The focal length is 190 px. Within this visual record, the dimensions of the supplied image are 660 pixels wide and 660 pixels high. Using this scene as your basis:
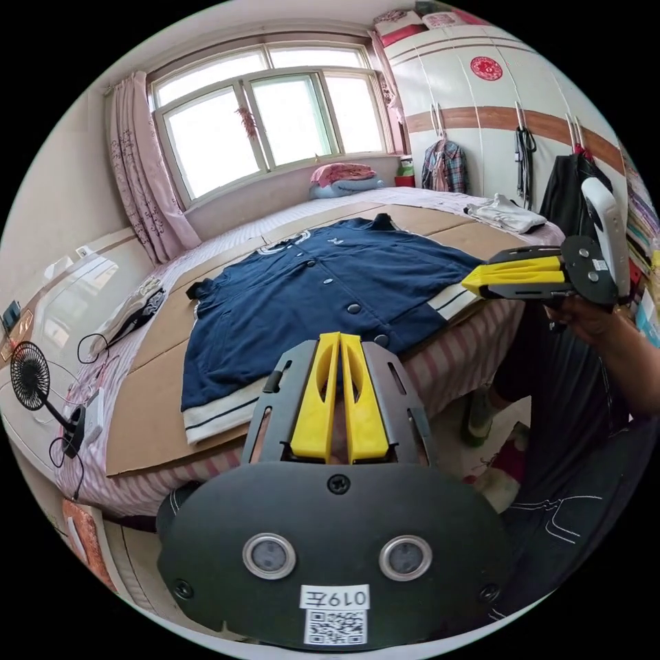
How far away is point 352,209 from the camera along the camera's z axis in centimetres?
106.8

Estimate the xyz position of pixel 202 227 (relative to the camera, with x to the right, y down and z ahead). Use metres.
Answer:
(-1.637, -1.346, 1.883)

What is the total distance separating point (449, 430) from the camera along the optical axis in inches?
30.16

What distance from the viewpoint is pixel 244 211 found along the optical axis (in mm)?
2034

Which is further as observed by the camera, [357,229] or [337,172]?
[337,172]

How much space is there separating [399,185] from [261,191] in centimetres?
213.6

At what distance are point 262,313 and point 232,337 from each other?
81 millimetres

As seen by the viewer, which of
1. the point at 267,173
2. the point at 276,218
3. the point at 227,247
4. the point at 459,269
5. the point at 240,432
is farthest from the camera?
the point at 267,173

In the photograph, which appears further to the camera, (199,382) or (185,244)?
(185,244)

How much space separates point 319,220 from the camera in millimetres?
996

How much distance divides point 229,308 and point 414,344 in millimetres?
419

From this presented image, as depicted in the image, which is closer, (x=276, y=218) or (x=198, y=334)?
(x=198, y=334)

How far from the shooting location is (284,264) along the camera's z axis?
0.568 m

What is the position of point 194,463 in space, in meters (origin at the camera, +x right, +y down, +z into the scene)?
(-0.213, 0.198, 0.212)

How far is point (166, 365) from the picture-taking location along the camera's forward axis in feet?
1.164

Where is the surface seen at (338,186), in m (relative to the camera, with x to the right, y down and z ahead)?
(0.067, -1.633, 1.778)

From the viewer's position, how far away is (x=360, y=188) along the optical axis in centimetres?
185.5

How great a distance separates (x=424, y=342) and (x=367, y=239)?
0.431 m

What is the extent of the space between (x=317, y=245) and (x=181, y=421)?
634 millimetres

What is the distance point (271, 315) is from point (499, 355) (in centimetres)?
59.6

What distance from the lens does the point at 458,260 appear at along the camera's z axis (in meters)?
0.382

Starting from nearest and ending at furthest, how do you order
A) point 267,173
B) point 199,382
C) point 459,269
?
1. point 199,382
2. point 459,269
3. point 267,173

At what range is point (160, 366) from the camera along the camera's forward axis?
356mm
